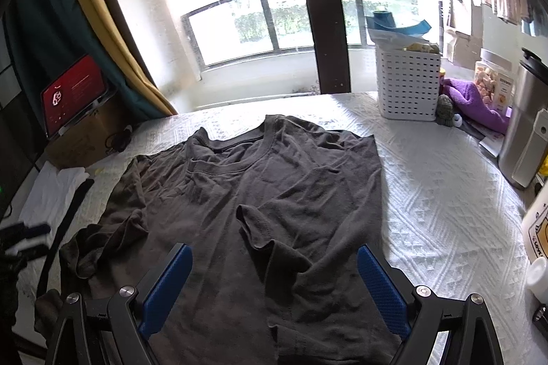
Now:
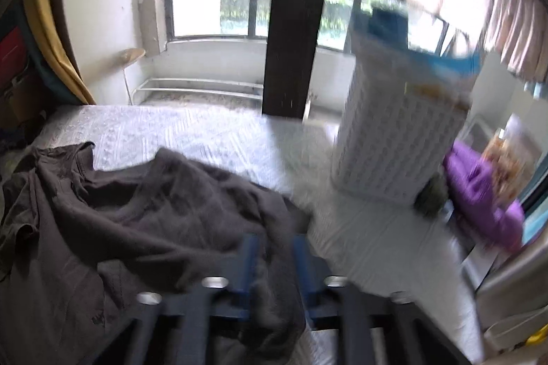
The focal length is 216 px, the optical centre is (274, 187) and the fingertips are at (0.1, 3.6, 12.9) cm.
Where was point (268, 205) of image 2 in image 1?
[344, 138]
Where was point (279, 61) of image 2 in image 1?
[325, 55]
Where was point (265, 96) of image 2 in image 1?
[321, 84]
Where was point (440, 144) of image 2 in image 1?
[432, 76]
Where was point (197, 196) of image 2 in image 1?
[299, 139]
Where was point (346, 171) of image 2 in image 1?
[388, 105]
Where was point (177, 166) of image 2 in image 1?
[282, 123]
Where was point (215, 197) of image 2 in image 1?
[309, 139]
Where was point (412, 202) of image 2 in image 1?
[433, 117]
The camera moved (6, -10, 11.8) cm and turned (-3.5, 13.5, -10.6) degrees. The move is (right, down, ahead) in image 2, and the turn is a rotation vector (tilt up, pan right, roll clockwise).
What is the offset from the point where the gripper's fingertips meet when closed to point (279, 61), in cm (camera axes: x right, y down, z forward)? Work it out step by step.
In image 1: (325, 55)
Lens distortion: too large to triangulate
Estimated depth ≈ 25.8 cm
Right of the camera ≈ 0.6 cm
Down from the camera ≈ -17.1 cm
From the fingertips = (right, down, depth) - fingertips = (0.6, -17.1, 25.8) - (0.1, 3.6, 12.9) = (0.5, -20.7, 12.9) cm
Between the fingers? no
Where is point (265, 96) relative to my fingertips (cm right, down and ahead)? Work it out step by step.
In image 1: (321, 84)
Lens distortion: too large to triangulate
Estimated depth ≈ 30.6 cm
Right of the camera ≈ -1.4 cm
Down from the camera ≈ -13.7 cm
From the fingertips = (right, down, depth) - fingertips = (-1.4, -13.7, 30.6) - (0.1, 3.6, 12.9) = (-1.5, -17.3, 17.7) cm
Between the fingers? no
